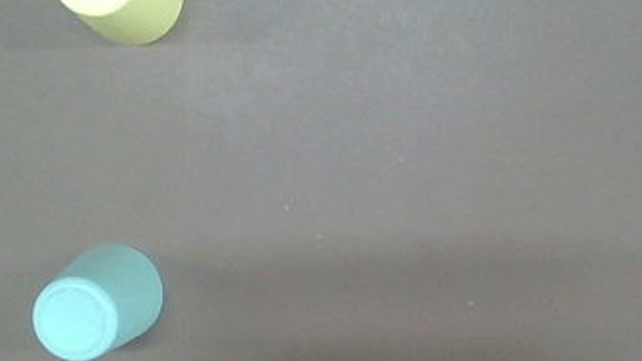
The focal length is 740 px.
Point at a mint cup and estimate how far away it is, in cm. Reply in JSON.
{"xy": [106, 300], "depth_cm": 47.6}
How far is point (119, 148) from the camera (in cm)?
54.6
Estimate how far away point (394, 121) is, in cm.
54.0
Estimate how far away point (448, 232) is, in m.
0.550
